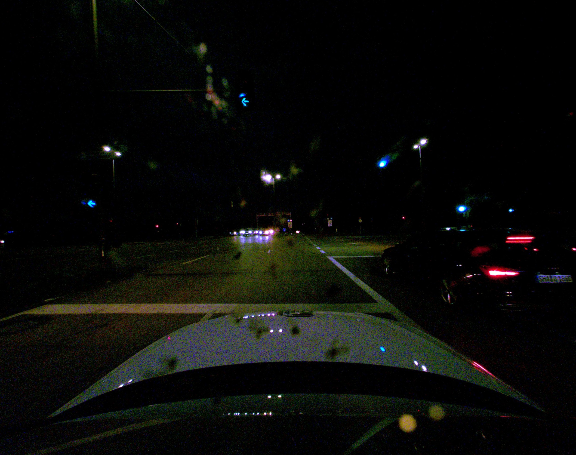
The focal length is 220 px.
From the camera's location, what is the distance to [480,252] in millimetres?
3606

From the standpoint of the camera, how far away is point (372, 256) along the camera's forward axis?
37.7ft

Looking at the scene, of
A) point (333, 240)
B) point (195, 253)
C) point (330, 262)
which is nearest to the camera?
point (330, 262)

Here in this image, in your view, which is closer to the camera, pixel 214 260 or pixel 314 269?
pixel 314 269

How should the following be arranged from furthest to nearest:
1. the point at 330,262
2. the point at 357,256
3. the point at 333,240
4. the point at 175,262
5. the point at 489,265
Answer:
the point at 333,240
the point at 357,256
the point at 175,262
the point at 330,262
the point at 489,265

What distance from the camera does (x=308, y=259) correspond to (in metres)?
10.9

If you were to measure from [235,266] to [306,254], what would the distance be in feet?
16.4

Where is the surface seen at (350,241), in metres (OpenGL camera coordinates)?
(6.59, -1.47, -23.59)

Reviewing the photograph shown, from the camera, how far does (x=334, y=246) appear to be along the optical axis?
1825 cm

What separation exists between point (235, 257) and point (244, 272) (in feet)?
14.5

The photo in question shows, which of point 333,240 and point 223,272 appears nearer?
point 223,272

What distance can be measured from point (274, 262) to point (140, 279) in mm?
5014

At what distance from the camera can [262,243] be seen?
24.3 m

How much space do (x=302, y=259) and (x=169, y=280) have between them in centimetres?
603

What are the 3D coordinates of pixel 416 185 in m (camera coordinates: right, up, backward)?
(31.23, 10.02, -53.82)

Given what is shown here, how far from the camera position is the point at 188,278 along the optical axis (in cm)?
727

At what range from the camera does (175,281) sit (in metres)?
6.95

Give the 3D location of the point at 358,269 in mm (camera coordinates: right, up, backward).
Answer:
(2574, -1489, -8096)

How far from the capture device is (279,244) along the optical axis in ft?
73.8

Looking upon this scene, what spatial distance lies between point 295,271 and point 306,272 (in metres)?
0.39

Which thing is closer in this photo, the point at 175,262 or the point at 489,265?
the point at 489,265

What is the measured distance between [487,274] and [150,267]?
10.3m

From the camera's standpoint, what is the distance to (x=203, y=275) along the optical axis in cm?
763
